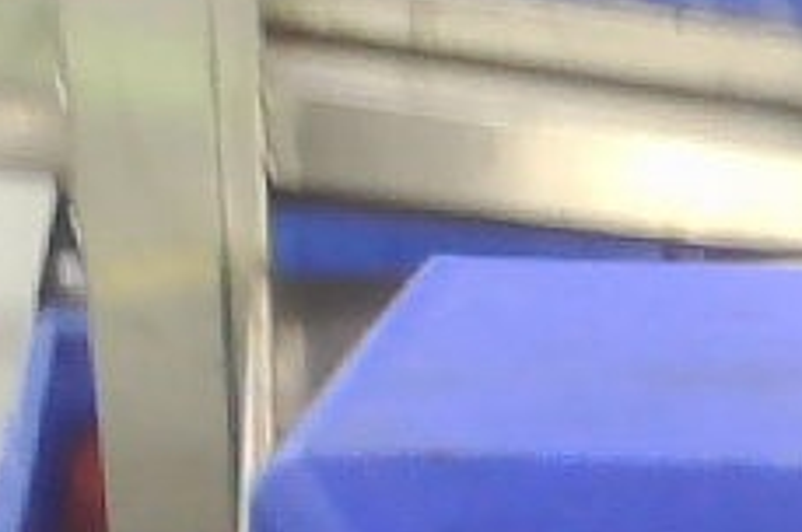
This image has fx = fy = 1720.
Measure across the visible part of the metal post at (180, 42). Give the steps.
Real span ≈ 6.3 cm
Edges: (62, 54), (257, 35)
Span in pixels = √((257 - 62)² + (54 - 35)²) = 196 px
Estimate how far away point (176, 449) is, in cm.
65.4
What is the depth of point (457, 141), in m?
0.623
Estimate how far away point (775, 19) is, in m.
0.705
